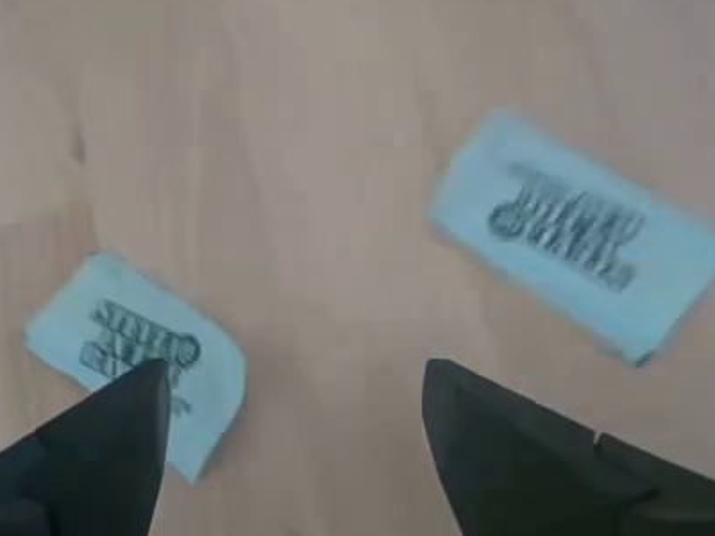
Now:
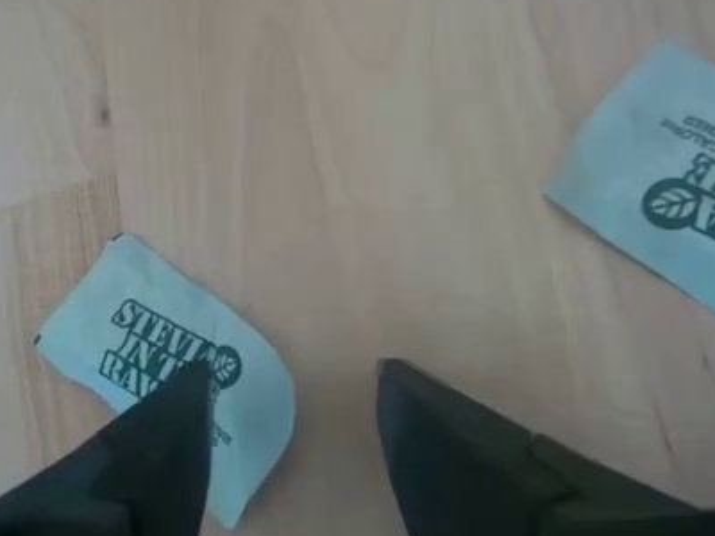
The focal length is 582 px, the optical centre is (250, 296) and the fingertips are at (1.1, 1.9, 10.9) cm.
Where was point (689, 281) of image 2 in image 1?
[522, 276]
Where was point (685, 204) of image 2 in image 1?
[516, 221]
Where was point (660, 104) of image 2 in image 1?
[497, 152]
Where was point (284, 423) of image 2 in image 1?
[235, 394]
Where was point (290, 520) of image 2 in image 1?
[244, 469]
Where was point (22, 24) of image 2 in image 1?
[4, 77]
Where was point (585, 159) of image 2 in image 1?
[449, 191]
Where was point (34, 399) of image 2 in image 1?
[20, 387]
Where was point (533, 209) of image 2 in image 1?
[416, 228]
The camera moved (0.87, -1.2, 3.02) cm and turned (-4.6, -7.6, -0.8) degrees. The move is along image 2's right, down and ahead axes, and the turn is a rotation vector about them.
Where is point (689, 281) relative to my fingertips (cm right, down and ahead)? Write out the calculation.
Match in image 1: (522, 276)
Lens distortion: small
Corrected for the turn = (522, 276) rotated by (4.6, 7.6, 0.8) degrees = (626, 230)
Disparity in x = 626 - 689 = -63 px
Pixels from centre = 626 - 250 = 376 px
Depth = (focal length * move right - pixels from centre * move ahead) / disparity = (582 * 0.87 - 376 * 3.02) / (-63) = (506.34 - 1135.52) / (-63) = -629.18 / (-63) = 10.0 cm
Right of the camera = (x - centre x) * depth / focal length = (689 - 250) * 10.0 / 582 = 7.5 cm
Down from the camera = (y - centre y) * depth / focal length = (281 - 296) * 10.0 / 582 = -0.3 cm
Offset = (right, down, depth) - fingertips = (7.5, -0.3, 10.0) - (1.1, 1.9, 10.9) = (6.4, -2.2, -0.9) cm
Between the fingers? no
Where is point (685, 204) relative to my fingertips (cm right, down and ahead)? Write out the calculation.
Match in image 1: (516, 221)
Lens distortion: small
Corrected for the turn = (516, 221) rotated by (4.6, 7.6, 0.8) degrees = (622, 170)
Disparity in x = 622 - 685 = -63 px
Pixels from centre = 622 - 250 = 372 px
Depth = (focal length * move right - pixels from centre * move ahead) / disparity = (582 * 0.87 - 372 * 3.02) / (-63) = (506.34 - 1123.44) / (-63) = -617.1 / (-63) = 9.8 cm
Right of the camera = (x - centre x) * depth / focal length = (685 - 250) * 9.8 / 582 = 7.3 cm
Down from the camera = (y - centre y) * depth / focal length = (204 - 296) * 9.8 / 582 = -1.5 cm
Offset = (right, down, depth) - fingertips = (7.3, -1.5, 9.8) - (1.1, 1.9, 10.9) = (6.2, -3.4, -1.1) cm
Between the fingers? no
